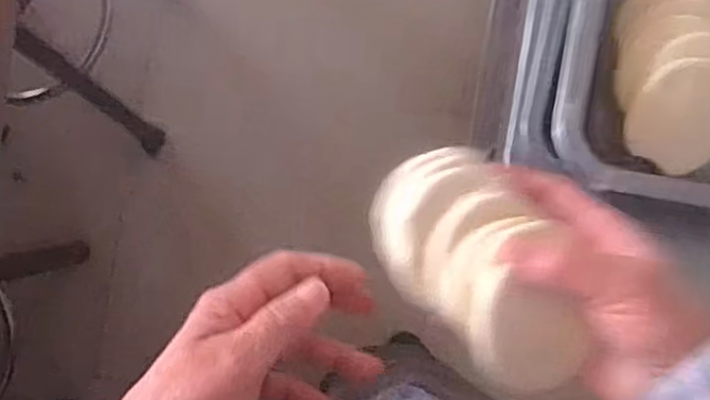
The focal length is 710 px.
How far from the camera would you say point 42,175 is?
49.51 inches

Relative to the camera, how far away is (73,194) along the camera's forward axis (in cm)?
128.1

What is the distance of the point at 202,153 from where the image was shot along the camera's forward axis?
1.528 metres

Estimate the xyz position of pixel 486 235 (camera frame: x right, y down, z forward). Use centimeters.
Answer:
(6.3, 1.9, 35.0)

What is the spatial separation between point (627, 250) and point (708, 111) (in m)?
0.155

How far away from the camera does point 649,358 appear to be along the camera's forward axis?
334 mm

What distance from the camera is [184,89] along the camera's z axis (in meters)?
1.442

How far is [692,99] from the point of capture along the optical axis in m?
0.458

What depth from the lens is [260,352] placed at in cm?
32.2

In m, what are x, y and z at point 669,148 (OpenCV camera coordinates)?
(0.196, -0.030, 0.462)

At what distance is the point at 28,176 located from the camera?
1.246m

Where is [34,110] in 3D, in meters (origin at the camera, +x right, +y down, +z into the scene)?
(-0.559, -0.150, 1.225)

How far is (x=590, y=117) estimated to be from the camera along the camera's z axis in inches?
19.39
